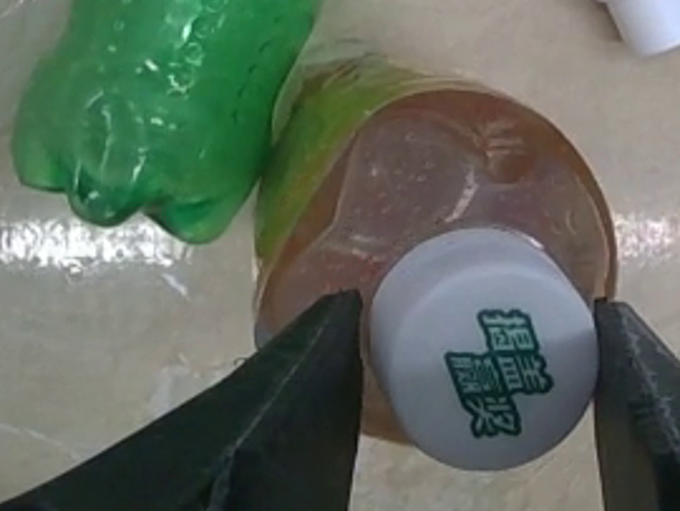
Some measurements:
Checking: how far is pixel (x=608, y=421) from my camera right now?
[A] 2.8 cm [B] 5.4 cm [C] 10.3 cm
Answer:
C
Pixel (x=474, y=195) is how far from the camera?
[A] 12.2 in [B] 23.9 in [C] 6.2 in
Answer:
C
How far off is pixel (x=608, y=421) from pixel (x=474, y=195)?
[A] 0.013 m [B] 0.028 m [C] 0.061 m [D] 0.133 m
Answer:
C
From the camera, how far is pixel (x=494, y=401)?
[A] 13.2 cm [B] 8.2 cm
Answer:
A
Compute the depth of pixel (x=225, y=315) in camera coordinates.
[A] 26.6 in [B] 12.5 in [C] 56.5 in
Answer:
B
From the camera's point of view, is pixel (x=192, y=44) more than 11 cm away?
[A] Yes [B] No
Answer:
A
